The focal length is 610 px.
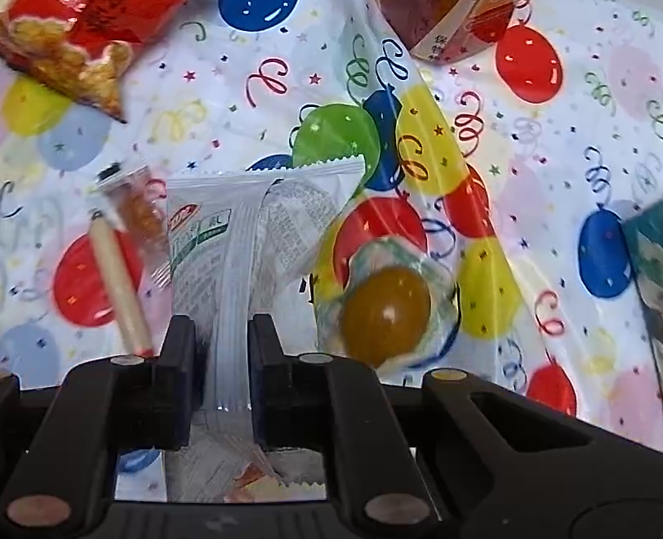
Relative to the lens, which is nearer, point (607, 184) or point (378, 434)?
point (378, 434)

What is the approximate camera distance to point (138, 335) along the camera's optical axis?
0.267 metres

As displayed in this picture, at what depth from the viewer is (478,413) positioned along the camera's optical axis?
0.272ft

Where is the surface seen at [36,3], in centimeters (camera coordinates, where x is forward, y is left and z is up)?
(24.3, 13.6, 12.4)

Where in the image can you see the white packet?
[251,246]

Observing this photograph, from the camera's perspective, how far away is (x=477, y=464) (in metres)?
0.072

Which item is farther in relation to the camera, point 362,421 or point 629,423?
point 629,423

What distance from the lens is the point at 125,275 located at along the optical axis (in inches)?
10.61

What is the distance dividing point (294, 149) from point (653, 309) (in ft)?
0.650

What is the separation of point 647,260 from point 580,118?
8.5 cm

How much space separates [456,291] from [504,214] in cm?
4.9

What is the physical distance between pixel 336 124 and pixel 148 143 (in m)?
0.095

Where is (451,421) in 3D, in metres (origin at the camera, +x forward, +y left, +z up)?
(0.083, -0.017, -0.021)

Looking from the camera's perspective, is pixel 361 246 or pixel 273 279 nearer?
pixel 273 279

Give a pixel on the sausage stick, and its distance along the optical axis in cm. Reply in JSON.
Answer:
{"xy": [117, 282], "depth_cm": 26.8}

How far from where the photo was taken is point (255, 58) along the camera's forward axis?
0.988 feet

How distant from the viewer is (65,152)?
286mm

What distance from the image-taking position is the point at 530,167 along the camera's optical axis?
0.979 ft

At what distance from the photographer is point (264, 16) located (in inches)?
12.05
